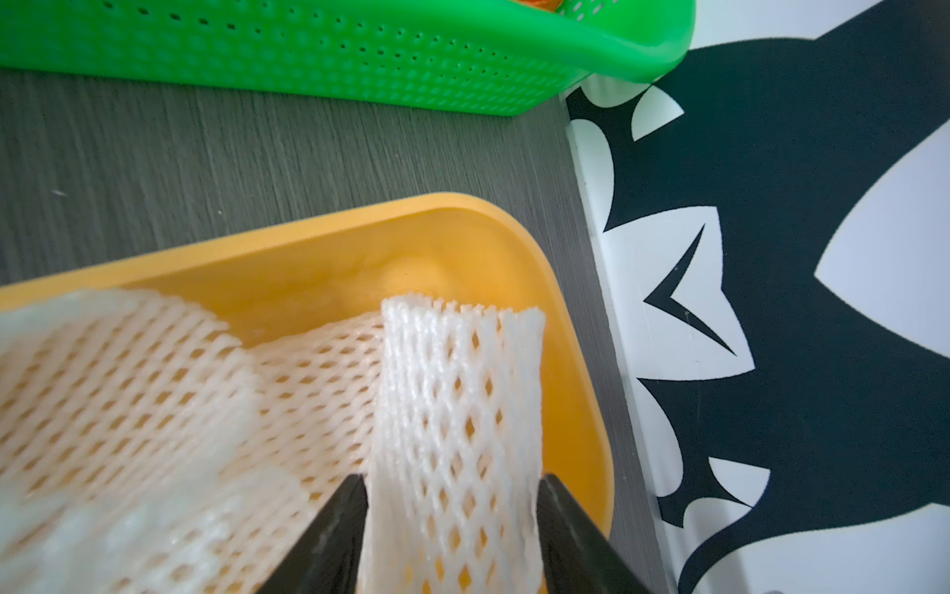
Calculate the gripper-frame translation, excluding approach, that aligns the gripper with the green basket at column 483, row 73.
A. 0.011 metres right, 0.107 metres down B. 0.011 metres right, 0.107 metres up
B.
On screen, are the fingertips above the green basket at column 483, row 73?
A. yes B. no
B.
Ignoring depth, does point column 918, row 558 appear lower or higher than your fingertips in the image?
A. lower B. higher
A.
